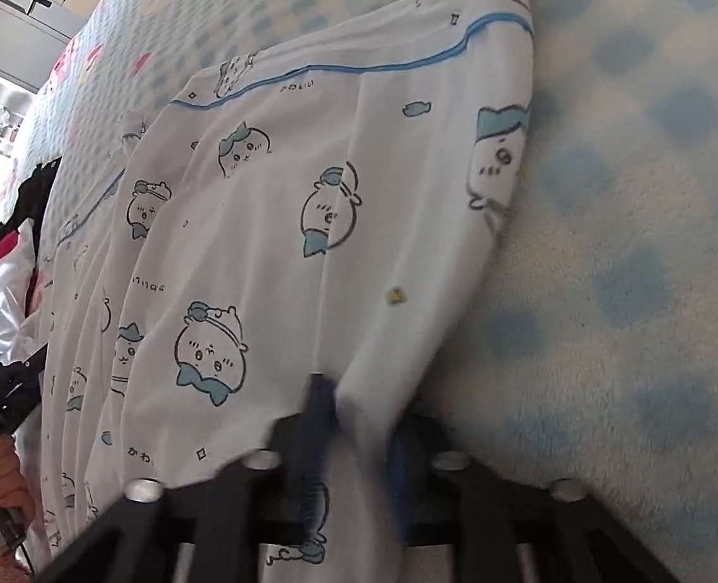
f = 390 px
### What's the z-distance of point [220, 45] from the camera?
9.5 inches

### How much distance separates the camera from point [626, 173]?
2.7 inches

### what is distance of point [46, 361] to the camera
10.8 inches

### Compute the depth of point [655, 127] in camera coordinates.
2.5 inches

